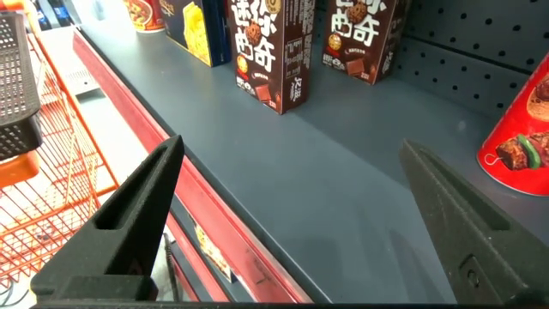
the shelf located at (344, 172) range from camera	27.3 cm
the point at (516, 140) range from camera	24.4 cm
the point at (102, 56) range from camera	47.1 cm
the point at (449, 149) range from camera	29.3 cm
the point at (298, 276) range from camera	20.3 cm
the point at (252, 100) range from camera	36.3 cm
